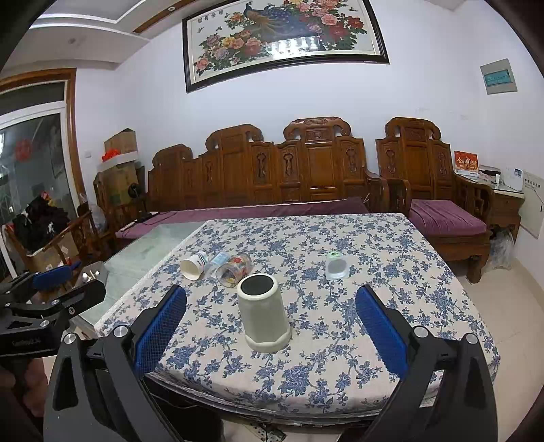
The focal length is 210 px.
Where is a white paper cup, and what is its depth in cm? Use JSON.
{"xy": [191, 267], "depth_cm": 58.6}
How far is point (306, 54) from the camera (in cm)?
124.9
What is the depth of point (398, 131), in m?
1.285
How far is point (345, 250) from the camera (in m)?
0.639
